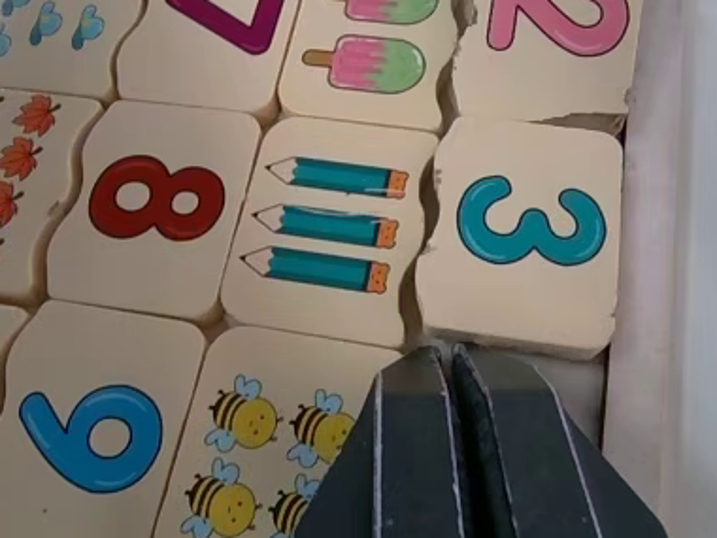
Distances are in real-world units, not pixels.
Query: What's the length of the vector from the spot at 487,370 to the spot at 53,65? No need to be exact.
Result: 9 cm
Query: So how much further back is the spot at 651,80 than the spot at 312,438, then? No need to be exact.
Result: 2 cm
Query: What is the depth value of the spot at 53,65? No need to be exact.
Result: 13 cm
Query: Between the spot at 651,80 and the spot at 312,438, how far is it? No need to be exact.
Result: 8 cm
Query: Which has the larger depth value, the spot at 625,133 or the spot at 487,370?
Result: the spot at 625,133
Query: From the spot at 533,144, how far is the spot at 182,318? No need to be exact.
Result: 6 cm
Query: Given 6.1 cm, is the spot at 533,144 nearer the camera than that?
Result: no
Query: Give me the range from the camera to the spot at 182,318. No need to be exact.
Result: 11 cm
